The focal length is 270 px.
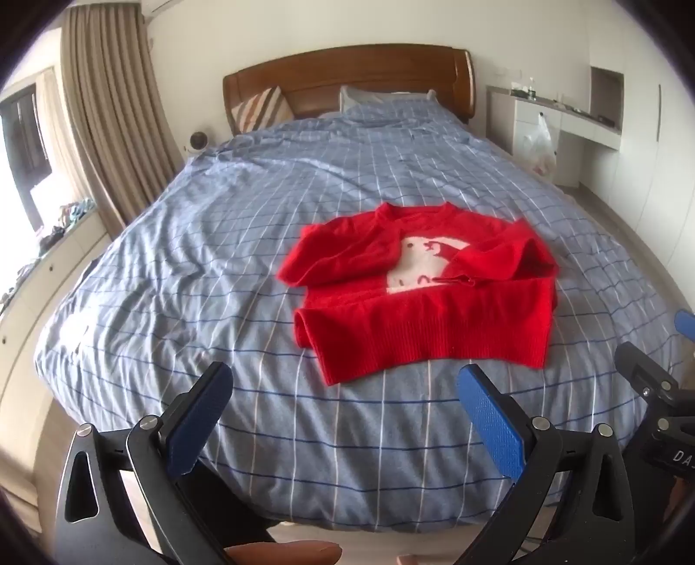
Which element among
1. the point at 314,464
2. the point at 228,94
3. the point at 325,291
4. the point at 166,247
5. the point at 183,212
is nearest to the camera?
the point at 314,464

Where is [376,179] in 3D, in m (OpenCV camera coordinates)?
(0.084, -0.285, 0.658)

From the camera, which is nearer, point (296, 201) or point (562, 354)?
point (562, 354)

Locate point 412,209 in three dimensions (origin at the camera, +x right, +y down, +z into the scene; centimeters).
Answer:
(14.1, -16.2, 52.2)

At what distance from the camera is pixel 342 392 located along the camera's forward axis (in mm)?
270

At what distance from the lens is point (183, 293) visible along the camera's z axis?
418 millimetres

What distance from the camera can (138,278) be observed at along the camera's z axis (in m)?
0.47

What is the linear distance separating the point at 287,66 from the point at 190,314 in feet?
6.05

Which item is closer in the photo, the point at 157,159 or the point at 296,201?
the point at 296,201

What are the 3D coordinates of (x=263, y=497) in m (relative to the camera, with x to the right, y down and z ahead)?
(-0.091, 0.234, 0.222)

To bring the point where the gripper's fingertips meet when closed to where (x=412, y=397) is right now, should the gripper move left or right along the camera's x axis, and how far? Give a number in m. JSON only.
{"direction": "right", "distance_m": 0.071}

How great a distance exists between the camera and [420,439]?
23.5 cm

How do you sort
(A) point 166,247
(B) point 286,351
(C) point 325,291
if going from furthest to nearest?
(A) point 166,247 > (C) point 325,291 > (B) point 286,351

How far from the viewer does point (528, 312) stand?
277mm

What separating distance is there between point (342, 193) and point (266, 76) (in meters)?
1.56

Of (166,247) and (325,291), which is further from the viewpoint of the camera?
(166,247)

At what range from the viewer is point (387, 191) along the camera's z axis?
59.7 centimetres

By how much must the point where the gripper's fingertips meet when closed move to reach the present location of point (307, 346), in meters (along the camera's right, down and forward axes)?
(-0.044, 0.034, 0.183)

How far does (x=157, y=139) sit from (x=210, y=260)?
216.7cm

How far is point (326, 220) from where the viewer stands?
0.54m

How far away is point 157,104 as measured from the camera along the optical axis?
1496mm

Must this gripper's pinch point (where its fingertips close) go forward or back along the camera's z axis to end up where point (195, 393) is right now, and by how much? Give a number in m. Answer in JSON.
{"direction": "back", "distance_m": 0.054}

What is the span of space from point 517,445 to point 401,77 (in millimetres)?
1980

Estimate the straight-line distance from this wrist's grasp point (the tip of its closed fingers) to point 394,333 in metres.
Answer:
0.17

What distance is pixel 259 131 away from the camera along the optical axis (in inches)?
49.41

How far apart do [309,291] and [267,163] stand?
78.5 centimetres

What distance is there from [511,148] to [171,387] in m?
2.04
